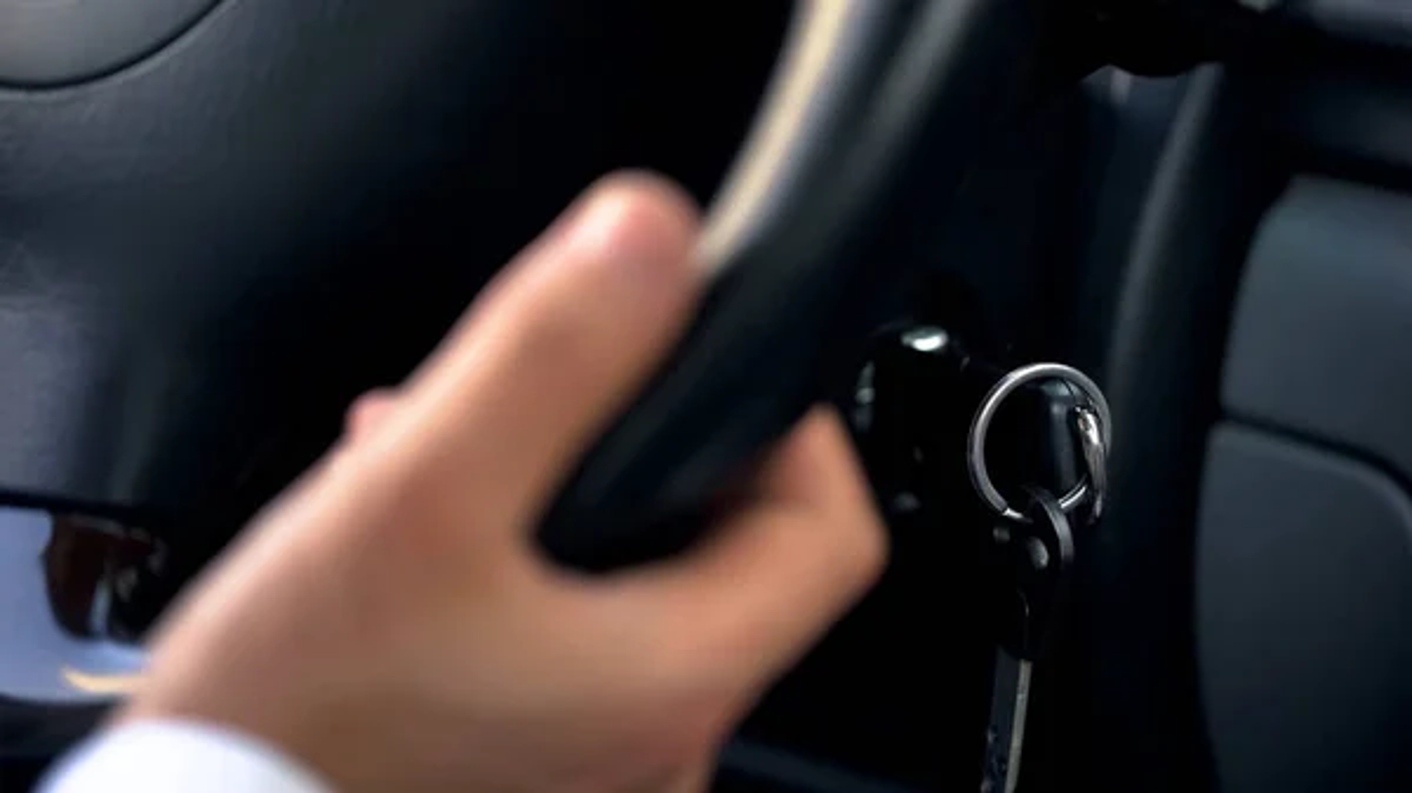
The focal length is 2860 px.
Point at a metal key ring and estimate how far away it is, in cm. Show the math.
Pixel: (1090, 455)
Opposite edges: (968, 467), (1107, 410)
Apparent span = √((1107 − 968)² + (467 − 410)²) = 150 px
Real span ≈ 2.9 cm
Distance from the camera = focal length × real span ÷ apparent span = 2860 × 2.9 ÷ 150 = 55.3 cm
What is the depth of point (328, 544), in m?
0.324
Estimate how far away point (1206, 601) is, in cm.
67.6
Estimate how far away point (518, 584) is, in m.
0.329
